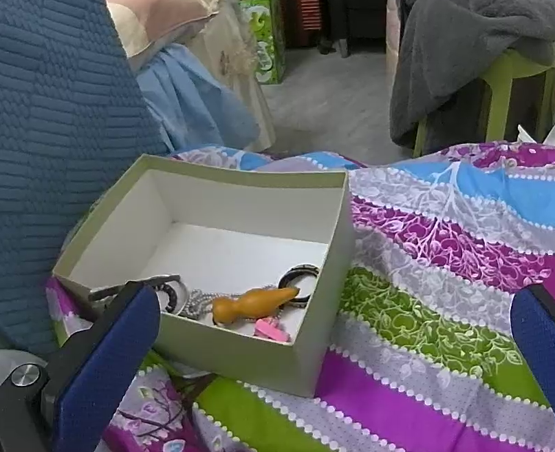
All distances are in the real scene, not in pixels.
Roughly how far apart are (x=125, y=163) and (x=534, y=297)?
505 mm

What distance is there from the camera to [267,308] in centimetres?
40.3

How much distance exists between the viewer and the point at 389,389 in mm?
338

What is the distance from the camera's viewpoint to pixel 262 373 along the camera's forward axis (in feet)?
1.08

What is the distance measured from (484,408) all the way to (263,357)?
0.19 metres

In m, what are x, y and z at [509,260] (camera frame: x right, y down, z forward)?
(0.245, 0.044, 0.403)

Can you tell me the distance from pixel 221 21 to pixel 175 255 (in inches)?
22.47

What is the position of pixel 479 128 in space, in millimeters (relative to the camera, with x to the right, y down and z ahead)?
(485, -226, 913)

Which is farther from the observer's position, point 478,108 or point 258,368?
point 478,108

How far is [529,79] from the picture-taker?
74.5 centimetres

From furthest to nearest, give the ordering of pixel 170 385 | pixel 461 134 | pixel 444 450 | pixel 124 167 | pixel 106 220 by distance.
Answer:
pixel 461 134 > pixel 124 167 > pixel 106 220 > pixel 170 385 > pixel 444 450

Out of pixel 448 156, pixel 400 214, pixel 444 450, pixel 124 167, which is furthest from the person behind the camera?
pixel 448 156

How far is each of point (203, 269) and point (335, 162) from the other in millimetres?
235

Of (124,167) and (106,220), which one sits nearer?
(106,220)

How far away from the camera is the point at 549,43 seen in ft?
2.04

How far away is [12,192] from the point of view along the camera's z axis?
353 mm

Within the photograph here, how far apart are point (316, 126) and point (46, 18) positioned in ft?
3.51

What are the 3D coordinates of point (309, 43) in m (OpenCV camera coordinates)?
(0.131, -0.793, 1.718)

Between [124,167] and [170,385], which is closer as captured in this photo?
[170,385]

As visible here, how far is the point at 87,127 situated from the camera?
17.48 inches

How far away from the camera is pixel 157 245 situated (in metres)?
0.51

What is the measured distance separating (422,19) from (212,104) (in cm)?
49.1

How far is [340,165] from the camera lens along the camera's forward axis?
0.55 m
